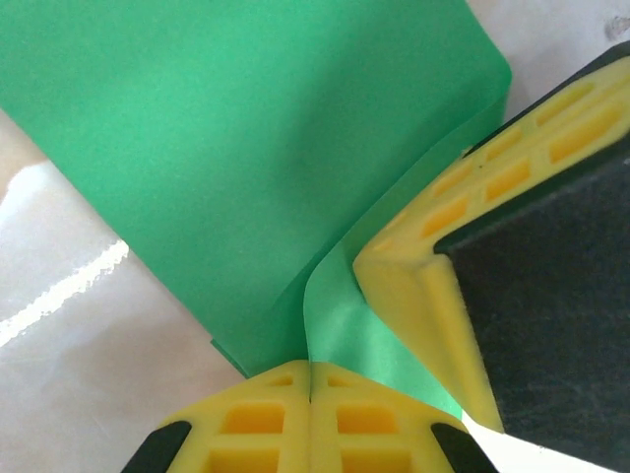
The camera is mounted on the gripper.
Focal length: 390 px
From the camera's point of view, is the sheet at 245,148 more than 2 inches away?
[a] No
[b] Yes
[b] Yes
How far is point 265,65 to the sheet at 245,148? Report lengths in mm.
18 millimeters
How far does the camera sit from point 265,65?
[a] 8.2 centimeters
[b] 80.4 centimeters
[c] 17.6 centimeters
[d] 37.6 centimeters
[a] 8.2 centimeters
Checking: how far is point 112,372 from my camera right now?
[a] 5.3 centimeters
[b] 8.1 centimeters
[b] 8.1 centimeters
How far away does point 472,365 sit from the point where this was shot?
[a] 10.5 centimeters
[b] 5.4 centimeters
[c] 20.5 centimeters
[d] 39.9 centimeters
[b] 5.4 centimeters
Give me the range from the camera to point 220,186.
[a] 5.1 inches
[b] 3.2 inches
[b] 3.2 inches
